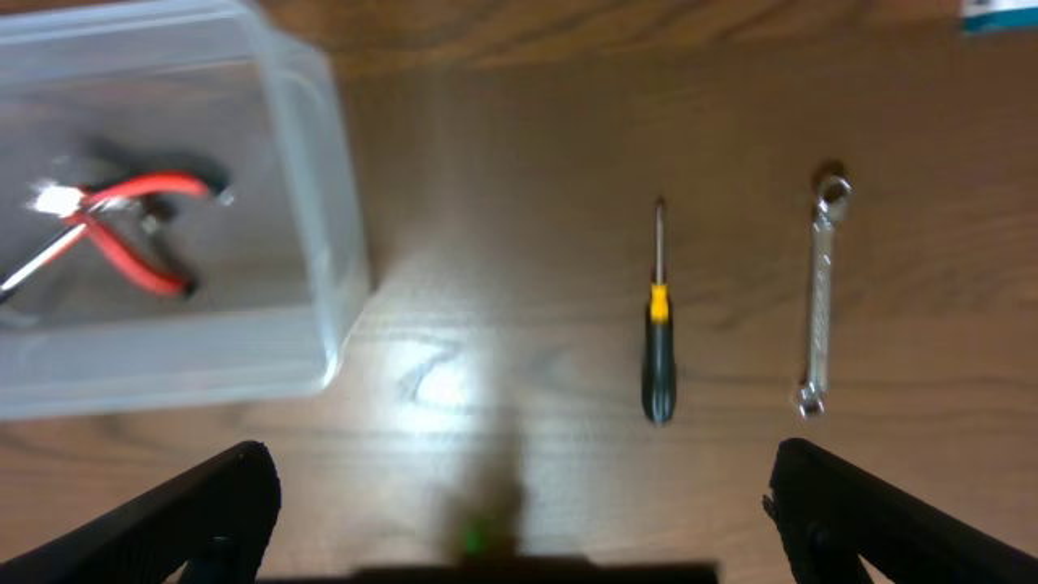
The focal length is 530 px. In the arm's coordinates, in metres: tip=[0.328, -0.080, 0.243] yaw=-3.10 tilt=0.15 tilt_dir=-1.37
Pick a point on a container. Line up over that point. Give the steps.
Container: at (159, 83)
Spot straight below the gripper: (526, 233)
Gap right in the picture: about -0.228 m
Gap up in the picture: about 0.093 m
Picture right, in the arm's axes = (cos(yaw), sin(yaw)) = (cos(-3.10), sin(-3.10)) = (-0.999, -0.042)
Picture up, in the arm's axes = (-sin(yaw), cos(yaw)) = (0.042, -0.999)
Move = gap right * picture right + gap up * picture up = -0.228 * (-0.999, -0.042) + 0.093 * (0.042, -0.999) = (0.232, -0.083) m
New position = tip + move = (0.328, -0.080) + (0.232, -0.083) = (0.560, -0.163) m
Length of the move = sqrt(0.232^2 + (-0.083)^2) = 0.246 m
Lined up to begin with (within 0.02 m)? 0.246 >= 0.02, so no
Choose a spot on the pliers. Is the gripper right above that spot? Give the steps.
Pliers: at (67, 201)
Spot straight below the gripper: (526, 233)
Gap right in the picture: about -0.288 m
Gap up in the picture: about 0.021 m
Picture right, in the arm's axes = (cos(yaw), sin(yaw)) = (cos(-3.10), sin(-3.10)) = (-0.999, -0.042)
Picture up, in the arm's axes = (-sin(yaw), cos(yaw)) = (0.042, -0.999)
Move = gap right * picture right + gap up * picture up = -0.288 * (-0.999, -0.042) + 0.021 * (0.042, -0.999) = (0.289, -0.009) m
New position = tip + move = (0.328, -0.080) + (0.289, -0.009) = (0.617, -0.089) m
Length of the move = sqrt(0.289^2 + (-0.009)^2) = 0.289 m
Lined up (within 0.02 m)? 0.289 >= 0.02, so no
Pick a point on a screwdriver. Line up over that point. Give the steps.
Screwdriver: at (657, 364)
Spot straight below the gripper: (526, 233)
Gap right in the picture: about 0.089 m
Gap up in the picture: about -0.085 m
Picture right, in the arm's axes = (cos(yaw), sin(yaw)) = (cos(-3.10), sin(-3.10)) = (-0.999, -0.042)
Picture up, in the arm's axes = (-sin(yaw), cos(yaw)) = (0.042, -0.999)
Move = gap right * picture right + gap up * picture up = 0.089 * (-0.999, -0.042) + (-0.085) * (0.042, -0.999) = (-0.092, 0.081) m
New position = tip + move = (0.328, -0.080) + (-0.092, 0.081) = (0.236, 0.001) m
Length of the move = sqrt((-0.092)^2 + 0.081^2) = 0.123 m
Lined up to begin with (within 0.02 m)? 0.123 >= 0.02, so no
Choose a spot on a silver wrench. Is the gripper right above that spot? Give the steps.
Silver wrench: at (834, 187)
Spot straight below the gripper: (526, 233)
Gap right in the picture: about 0.188 m
Gap up in the picture: about 0.031 m
Picture right, in the arm's axes = (cos(yaw), sin(yaw)) = (cos(-3.10), sin(-3.10)) = (-0.999, -0.042)
Picture up, in the arm's axes = (-sin(yaw), cos(yaw)) = (0.042, -0.999)
Move = gap right * picture right + gap up * picture up = 0.188 * (-0.999, -0.042) + 0.031 * (0.042, -0.999) = (-0.187, -0.039) m
New position = tip + move = (0.328, -0.080) + (-0.187, -0.039) = (0.141, -0.119) m
Length of the move = sqrt((-0.187)^2 + (-0.039)^2) = 0.191 m
Lined up (within 0.02 m)? 0.191 >= 0.02, so no
